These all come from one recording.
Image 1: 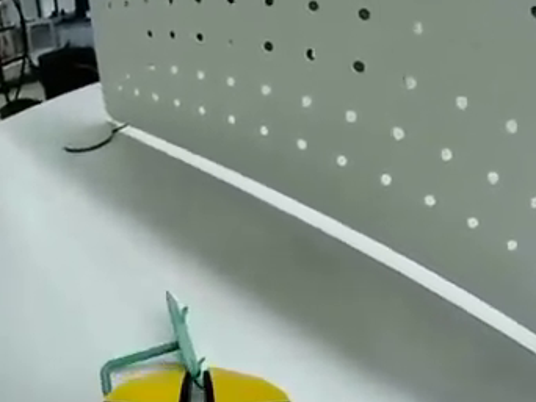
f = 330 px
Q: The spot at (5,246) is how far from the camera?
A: 161 mm
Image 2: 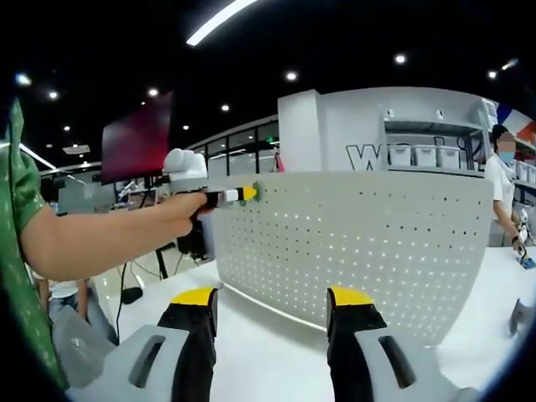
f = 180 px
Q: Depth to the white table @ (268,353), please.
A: 284 mm
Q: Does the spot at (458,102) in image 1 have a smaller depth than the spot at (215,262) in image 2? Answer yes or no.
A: yes
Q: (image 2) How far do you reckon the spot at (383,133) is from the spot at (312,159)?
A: 1176 mm
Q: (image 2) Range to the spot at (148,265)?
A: 2232 mm
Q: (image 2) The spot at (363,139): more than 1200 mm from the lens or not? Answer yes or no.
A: yes
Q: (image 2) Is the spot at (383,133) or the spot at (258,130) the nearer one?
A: the spot at (383,133)
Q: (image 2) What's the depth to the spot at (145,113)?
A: 603 mm
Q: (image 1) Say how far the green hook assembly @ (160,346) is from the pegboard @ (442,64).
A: 172 mm
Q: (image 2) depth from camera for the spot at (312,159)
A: 2595 mm
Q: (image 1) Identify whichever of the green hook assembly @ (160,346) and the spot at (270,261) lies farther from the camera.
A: the spot at (270,261)
